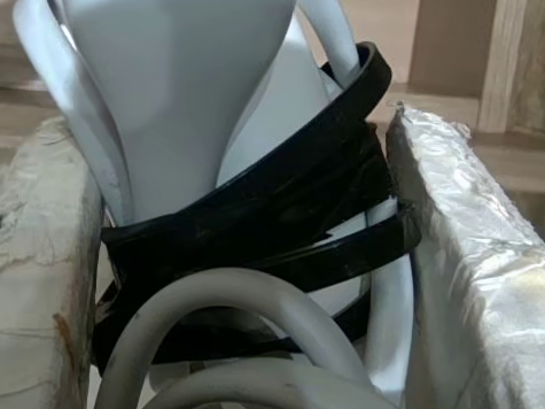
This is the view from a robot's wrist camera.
Is point (x=449, y=76) less than 20 centimeters from the camera? (Y/N) -> N
What's the camera-distance offset of point (x=409, y=8) beyond point (x=123, y=245)? Measure in centimeters. No need to be exact. -> ~44 centimeters
is point (x=519, y=162) closer than 82 centimeters to the camera
(Y/N) -> Y
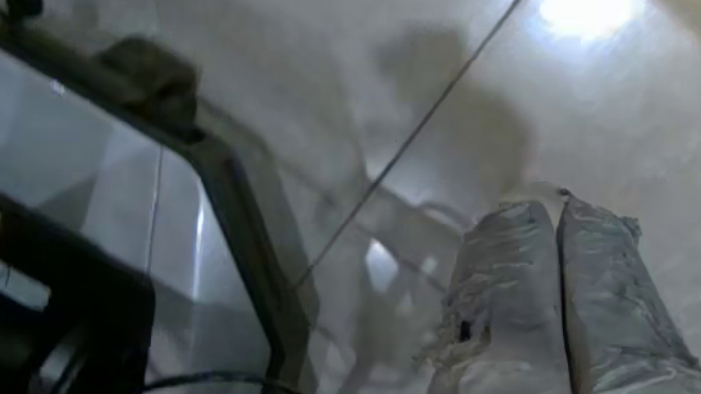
Is point (x=108, y=191) less than 30 centimeters from the camera? (Y/N) -> N
What's the camera-distance offset of point (x=371, y=243) beyond point (x=181, y=246)? Measure in centimeters. No need to be exact. -> ~23 centimeters
is point (x=147, y=165) closer than 110 centimeters to the camera
(Y/N) -> Y
